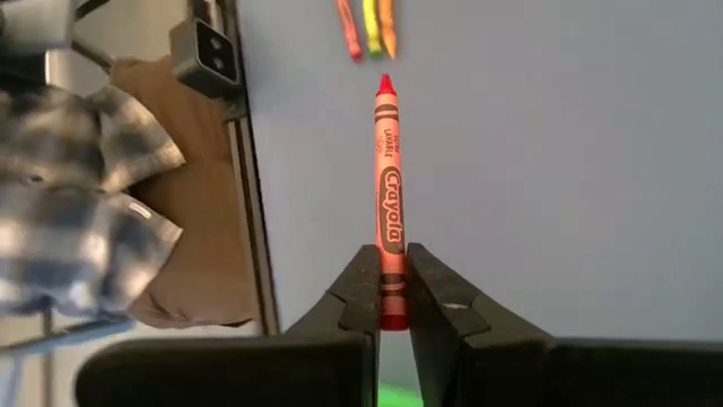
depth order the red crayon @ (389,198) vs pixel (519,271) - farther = pixel (519,271)
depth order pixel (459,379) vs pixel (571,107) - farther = pixel (571,107)
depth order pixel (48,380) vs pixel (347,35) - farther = pixel (48,380)
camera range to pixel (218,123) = 325mm
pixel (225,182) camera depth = 321mm
